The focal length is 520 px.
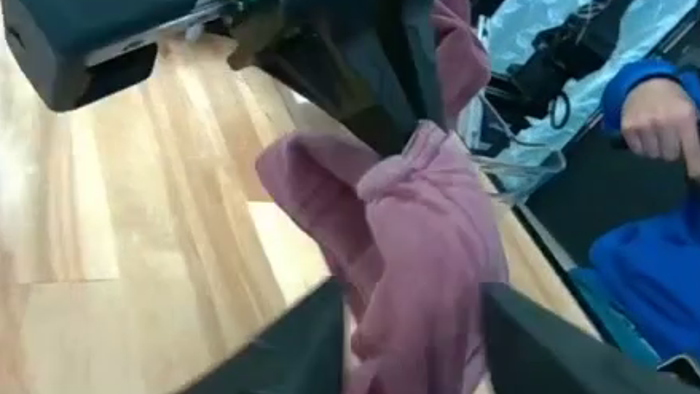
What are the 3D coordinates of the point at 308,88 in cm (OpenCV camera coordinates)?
(-1.5, -3.9, 19.1)

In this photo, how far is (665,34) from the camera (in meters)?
2.03

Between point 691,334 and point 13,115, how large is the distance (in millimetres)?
709

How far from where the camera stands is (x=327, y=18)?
0.16 meters

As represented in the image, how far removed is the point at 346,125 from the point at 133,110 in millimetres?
232

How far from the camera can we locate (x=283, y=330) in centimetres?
7.9

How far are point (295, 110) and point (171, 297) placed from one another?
241 mm

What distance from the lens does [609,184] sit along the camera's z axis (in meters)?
2.27

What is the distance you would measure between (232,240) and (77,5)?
0.22 meters

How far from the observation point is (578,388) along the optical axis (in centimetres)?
6.3

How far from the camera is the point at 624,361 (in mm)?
67

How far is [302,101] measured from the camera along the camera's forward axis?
1.623 feet

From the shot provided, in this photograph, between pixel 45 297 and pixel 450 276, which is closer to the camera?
pixel 450 276

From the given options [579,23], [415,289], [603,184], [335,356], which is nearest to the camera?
[335,356]

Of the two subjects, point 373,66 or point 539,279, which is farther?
point 539,279

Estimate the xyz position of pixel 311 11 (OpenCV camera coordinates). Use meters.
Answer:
(-0.011, -0.055, 0.156)

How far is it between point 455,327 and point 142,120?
0.31 meters

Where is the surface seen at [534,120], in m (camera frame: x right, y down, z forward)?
(0.309, -0.127, 0.848)

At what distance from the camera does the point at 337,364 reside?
88 millimetres

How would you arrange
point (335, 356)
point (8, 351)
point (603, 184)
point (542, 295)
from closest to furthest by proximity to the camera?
point (335, 356) < point (8, 351) < point (542, 295) < point (603, 184)

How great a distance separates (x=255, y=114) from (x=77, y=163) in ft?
0.53

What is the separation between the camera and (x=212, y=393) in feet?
0.20

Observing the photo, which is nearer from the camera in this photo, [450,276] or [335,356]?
[335,356]
